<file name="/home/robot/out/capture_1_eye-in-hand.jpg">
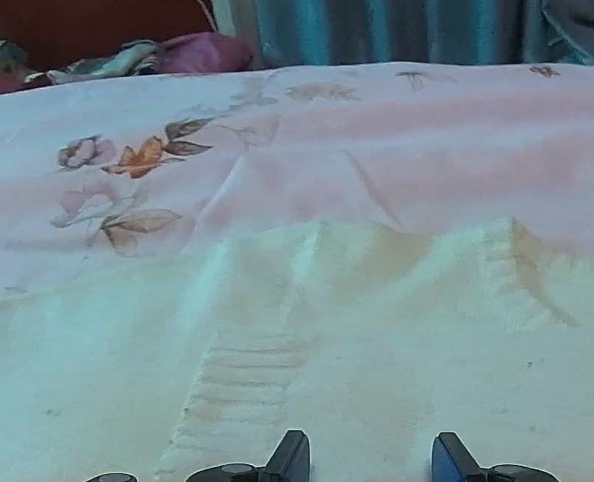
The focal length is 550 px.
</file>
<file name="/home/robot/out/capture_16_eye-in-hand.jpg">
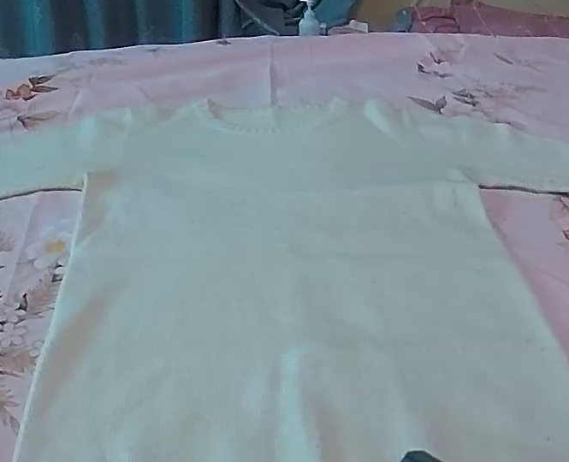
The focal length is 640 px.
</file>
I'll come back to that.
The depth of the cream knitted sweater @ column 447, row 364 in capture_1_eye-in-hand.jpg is 0.20 m.
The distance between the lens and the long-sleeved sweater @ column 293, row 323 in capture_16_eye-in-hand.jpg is 0.44 m.
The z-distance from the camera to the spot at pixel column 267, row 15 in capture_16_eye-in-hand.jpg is 1.92 m.
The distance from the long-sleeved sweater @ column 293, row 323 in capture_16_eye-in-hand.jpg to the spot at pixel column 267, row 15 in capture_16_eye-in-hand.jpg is 1.65 m.
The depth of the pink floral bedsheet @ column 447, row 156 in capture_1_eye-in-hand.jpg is 0.31 m.
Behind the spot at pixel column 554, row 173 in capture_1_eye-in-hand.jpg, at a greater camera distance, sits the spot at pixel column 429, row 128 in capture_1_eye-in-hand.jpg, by 0.06 m.
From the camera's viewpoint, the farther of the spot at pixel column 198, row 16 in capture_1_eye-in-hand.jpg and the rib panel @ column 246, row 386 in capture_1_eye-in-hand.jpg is the spot at pixel column 198, row 16 in capture_1_eye-in-hand.jpg.
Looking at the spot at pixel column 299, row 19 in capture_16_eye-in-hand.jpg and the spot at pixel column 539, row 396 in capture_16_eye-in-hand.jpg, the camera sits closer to the spot at pixel column 539, row 396 in capture_16_eye-in-hand.jpg.
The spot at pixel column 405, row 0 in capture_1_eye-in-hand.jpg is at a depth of 1.37 m.
